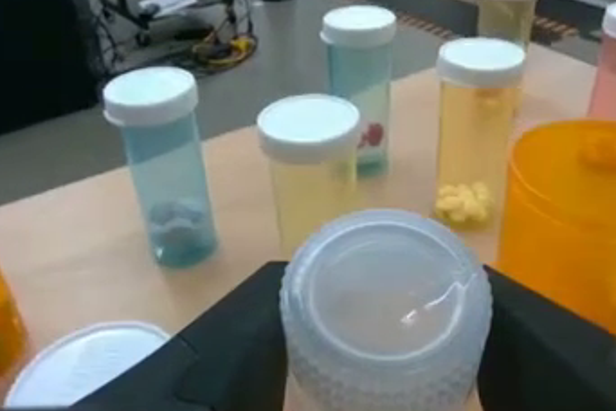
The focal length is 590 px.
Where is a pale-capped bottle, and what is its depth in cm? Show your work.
Position in the image: (386, 330)
Edge pixels: (289, 357), (481, 357)
Size in pixels = 481 − 289 = 192 px
Physical size ≈ 2.9 cm
Distance from the camera = focal length × physical size ÷ size in pixels = 590 × 2.9 ÷ 192 = 8.9 cm
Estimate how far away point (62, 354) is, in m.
0.090
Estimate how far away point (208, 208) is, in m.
0.196
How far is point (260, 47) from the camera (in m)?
2.872
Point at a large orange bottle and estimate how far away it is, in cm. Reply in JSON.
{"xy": [615, 233], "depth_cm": 12.1}
